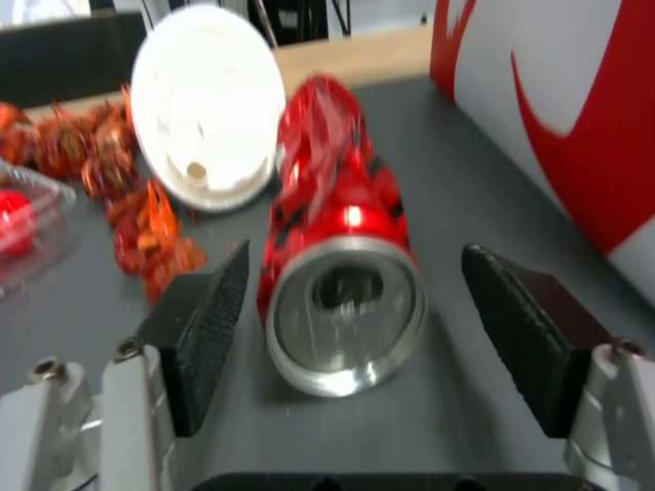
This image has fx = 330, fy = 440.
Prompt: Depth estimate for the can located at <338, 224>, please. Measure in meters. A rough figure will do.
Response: 0.10

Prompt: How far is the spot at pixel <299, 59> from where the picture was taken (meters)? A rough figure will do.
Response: 0.49

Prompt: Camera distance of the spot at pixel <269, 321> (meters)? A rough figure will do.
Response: 0.11

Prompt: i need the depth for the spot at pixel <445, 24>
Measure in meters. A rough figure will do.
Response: 0.28

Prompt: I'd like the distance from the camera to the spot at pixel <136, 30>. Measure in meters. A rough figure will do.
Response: 0.51

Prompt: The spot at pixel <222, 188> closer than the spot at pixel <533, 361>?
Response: No

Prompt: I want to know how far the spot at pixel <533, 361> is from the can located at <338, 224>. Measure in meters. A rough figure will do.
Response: 0.06

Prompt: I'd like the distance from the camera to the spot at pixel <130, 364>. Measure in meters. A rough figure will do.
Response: 0.08

